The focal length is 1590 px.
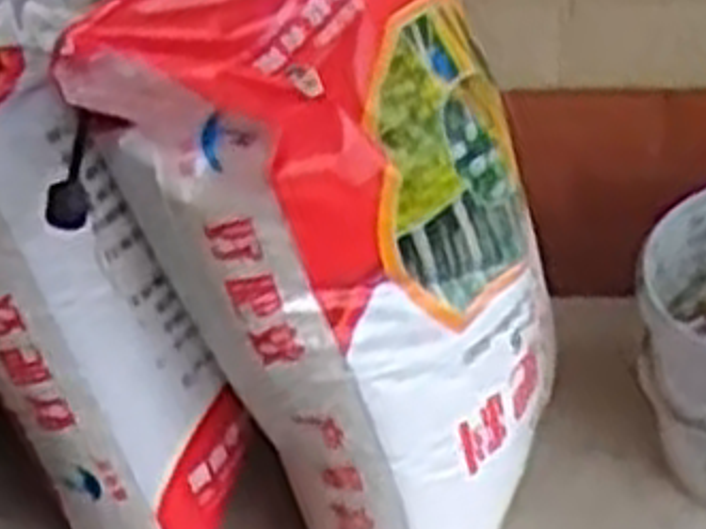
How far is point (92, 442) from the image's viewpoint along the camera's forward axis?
4.717 feet

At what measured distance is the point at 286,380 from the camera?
1366 mm

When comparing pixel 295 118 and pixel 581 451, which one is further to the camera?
pixel 581 451

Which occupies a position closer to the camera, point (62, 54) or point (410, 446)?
point (62, 54)

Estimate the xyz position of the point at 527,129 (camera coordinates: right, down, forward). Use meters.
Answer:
(0.181, -0.140, 1.659)

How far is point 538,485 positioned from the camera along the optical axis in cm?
159.9

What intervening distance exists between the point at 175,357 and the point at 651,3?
593 mm

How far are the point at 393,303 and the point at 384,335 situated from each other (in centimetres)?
3.1

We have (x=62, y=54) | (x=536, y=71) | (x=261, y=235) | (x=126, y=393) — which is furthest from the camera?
(x=536, y=71)

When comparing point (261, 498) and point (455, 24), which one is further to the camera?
point (261, 498)

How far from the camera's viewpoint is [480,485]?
1.481 m

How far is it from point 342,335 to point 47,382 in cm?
26.5

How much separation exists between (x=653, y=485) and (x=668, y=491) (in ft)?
0.053

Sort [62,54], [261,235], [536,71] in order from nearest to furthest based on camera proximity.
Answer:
[62,54] → [261,235] → [536,71]

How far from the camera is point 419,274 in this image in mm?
1346

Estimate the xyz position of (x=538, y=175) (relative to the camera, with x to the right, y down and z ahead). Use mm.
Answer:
(197, -94, 1701)

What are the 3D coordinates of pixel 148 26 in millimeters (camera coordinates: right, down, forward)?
(-154, -179, 1194)

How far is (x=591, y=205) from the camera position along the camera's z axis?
172.2cm

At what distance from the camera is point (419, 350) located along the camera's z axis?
1376 mm

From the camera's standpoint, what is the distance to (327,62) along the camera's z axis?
4.245ft

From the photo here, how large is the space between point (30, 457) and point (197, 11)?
0.498 metres

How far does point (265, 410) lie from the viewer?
1.381 metres

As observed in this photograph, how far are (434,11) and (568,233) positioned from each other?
0.470m
